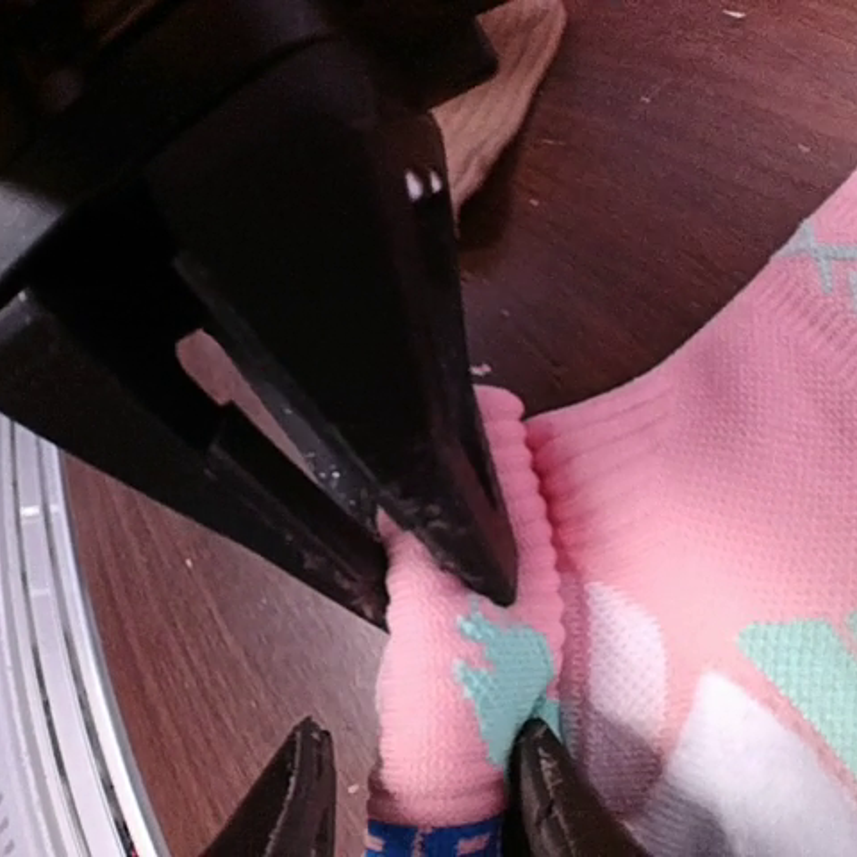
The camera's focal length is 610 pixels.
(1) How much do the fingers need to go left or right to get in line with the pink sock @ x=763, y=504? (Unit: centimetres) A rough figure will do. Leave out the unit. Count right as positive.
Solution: +5
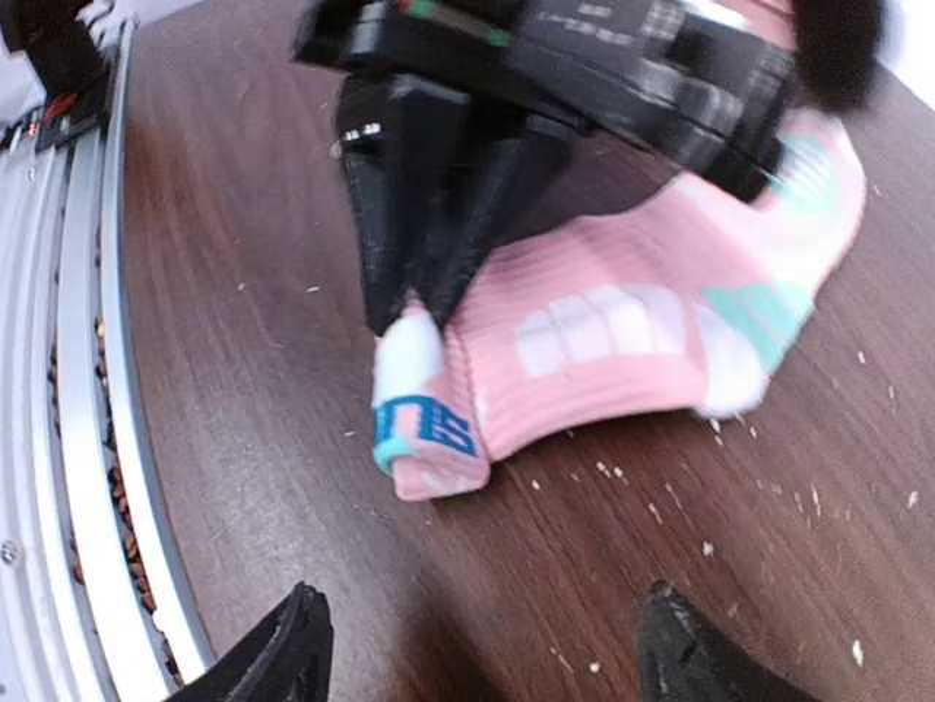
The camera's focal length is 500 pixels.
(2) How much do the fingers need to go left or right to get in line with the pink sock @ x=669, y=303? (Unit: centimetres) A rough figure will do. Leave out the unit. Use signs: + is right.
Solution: +7
